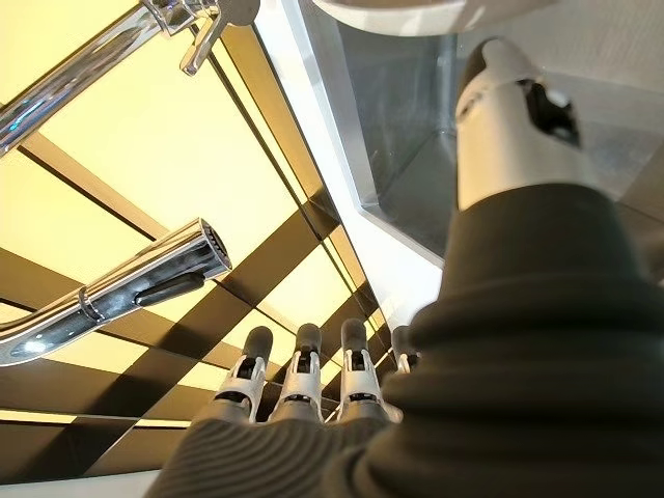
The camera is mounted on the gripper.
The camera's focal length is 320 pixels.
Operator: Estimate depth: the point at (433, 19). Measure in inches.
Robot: 4.4 inches
